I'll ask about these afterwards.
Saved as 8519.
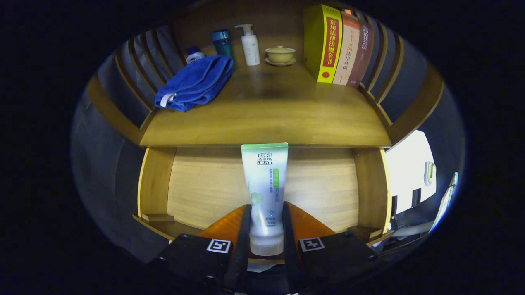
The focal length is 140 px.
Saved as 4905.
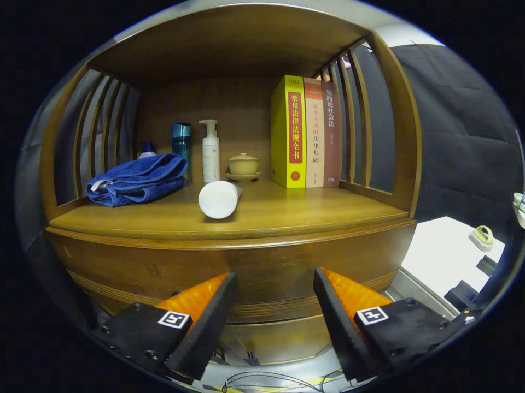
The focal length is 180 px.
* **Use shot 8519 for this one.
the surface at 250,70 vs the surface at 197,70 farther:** the surface at 250,70
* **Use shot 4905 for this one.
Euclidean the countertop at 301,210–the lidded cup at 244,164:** 249 millimeters
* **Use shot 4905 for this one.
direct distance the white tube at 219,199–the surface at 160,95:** 515 millimeters
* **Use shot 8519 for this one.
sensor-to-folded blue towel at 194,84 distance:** 219 millimeters
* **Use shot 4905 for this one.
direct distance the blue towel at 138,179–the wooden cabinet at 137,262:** 168 millimeters
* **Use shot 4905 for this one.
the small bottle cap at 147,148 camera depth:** 399 millimeters
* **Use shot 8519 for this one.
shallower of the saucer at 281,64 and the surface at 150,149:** the surface at 150,149
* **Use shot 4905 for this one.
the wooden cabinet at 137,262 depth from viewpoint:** 129 millimeters
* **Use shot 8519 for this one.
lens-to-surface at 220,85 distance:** 253 millimeters
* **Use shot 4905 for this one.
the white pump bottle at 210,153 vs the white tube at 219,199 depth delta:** 264 millimeters
